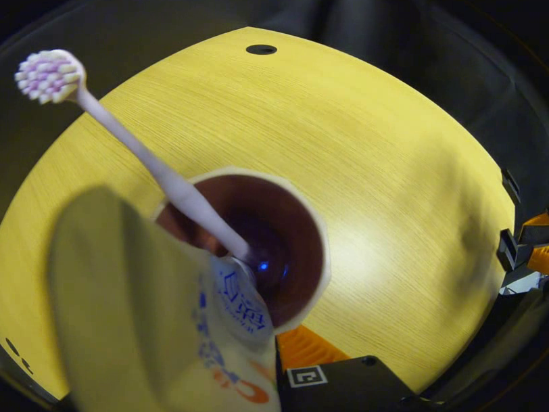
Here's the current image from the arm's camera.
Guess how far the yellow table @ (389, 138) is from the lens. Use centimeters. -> Close to 25 cm.
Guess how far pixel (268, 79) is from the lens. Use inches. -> Pixel (268, 79) sits about 10 in away.
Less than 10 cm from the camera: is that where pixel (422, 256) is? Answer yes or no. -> No
